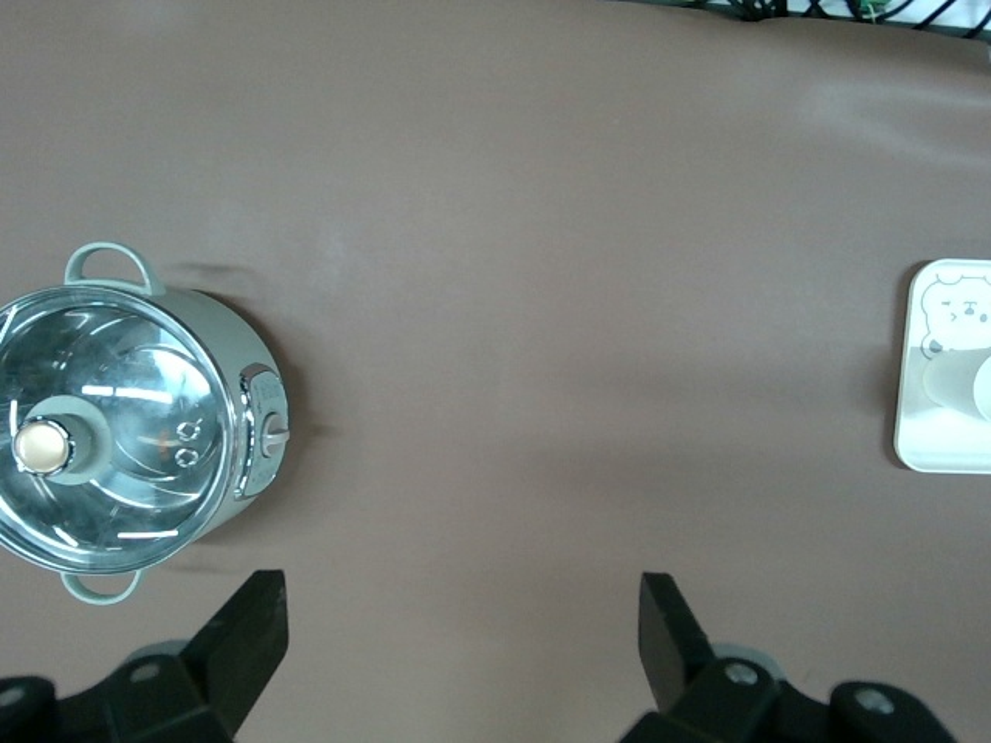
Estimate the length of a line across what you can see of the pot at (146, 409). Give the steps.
Actual size ≈ 23.6 cm
Edges: (20, 298), (203, 533)
Apparent size = √((203 - 20)² + (533 - 298)²) = 298 px
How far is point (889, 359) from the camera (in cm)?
62.3
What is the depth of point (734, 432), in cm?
63.0
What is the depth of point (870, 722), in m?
0.091
